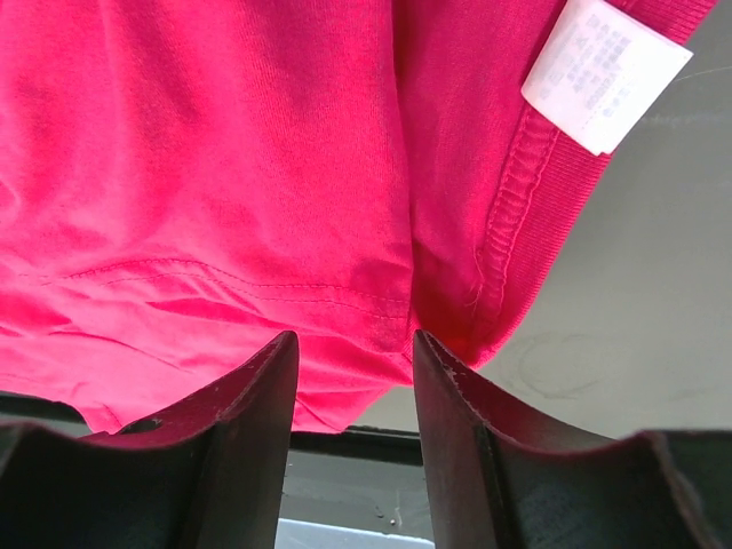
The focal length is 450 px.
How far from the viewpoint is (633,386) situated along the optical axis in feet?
0.636

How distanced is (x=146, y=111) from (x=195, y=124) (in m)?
0.013

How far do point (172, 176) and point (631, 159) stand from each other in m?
0.136

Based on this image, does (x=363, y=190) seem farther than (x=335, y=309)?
No

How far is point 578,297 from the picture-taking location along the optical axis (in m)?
0.165

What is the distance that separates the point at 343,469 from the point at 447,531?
0.223 m

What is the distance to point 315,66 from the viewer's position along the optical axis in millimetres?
104

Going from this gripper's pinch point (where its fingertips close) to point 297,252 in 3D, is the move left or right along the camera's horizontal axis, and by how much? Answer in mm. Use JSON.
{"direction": "left", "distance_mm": 20}

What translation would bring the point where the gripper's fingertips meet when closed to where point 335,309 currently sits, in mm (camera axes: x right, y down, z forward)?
(-8, -9, 19)

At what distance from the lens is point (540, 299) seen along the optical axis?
6.63 inches

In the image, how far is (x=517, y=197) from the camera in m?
0.134

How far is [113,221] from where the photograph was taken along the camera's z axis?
5.77 inches

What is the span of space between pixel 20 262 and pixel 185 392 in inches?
4.80

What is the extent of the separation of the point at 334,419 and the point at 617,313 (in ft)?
0.446

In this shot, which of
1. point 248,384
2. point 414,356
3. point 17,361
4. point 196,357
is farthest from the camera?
point 17,361

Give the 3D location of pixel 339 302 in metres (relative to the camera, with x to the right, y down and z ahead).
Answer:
(-0.010, 0.009, 0.167)

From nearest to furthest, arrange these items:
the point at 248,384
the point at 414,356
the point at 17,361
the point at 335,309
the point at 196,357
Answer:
the point at 248,384, the point at 414,356, the point at 335,309, the point at 196,357, the point at 17,361

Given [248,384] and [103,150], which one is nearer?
[248,384]

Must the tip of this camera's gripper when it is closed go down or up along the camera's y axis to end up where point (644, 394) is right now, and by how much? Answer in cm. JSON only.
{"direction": "down", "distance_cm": 3.1}

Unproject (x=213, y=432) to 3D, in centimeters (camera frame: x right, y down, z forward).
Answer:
(-2.4, 2.4, 6.9)

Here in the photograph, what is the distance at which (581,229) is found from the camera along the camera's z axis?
0.476 feet

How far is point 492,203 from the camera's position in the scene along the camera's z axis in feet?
0.465

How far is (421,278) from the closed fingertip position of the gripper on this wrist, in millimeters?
34

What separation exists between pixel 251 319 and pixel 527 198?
4.60 inches

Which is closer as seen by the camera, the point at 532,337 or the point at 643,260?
the point at 643,260

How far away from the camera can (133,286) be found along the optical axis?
177 millimetres

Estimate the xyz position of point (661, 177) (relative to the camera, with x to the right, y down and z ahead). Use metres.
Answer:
(0.086, -0.029, 0.129)
